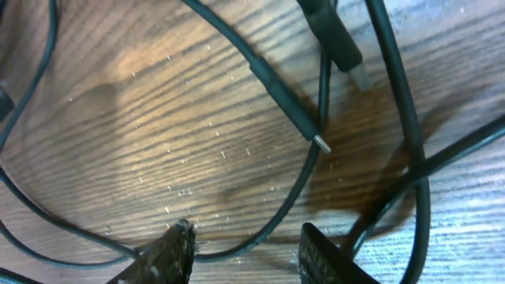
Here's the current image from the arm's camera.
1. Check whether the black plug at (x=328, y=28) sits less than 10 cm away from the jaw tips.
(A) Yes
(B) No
A
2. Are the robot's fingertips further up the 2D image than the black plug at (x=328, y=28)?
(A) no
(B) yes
A
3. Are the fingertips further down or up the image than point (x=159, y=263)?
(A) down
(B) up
B
